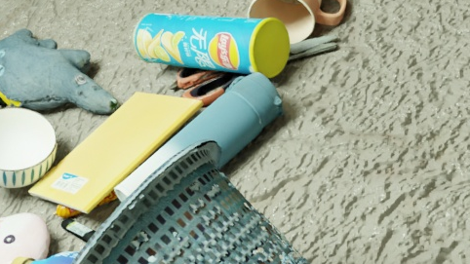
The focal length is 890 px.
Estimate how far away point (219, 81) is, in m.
1.117
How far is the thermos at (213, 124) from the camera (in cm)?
102.1
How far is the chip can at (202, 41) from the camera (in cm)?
113.6
